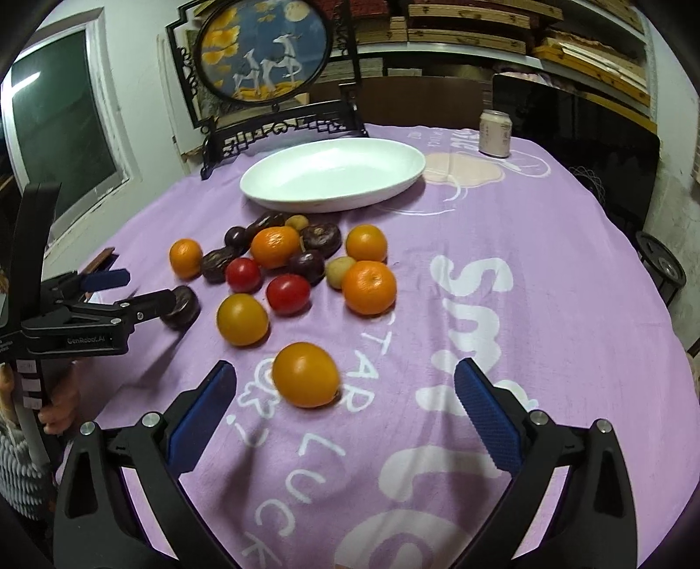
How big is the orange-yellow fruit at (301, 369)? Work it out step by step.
Physical size: about 3.7 cm
Opposite edges: (289, 344), (320, 407)
Size in pixels = sqrt((320 - 289)^2 + (407 - 344)^2) = 70 px
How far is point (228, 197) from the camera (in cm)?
37.8
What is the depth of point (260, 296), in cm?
21.7
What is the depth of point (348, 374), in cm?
15.7
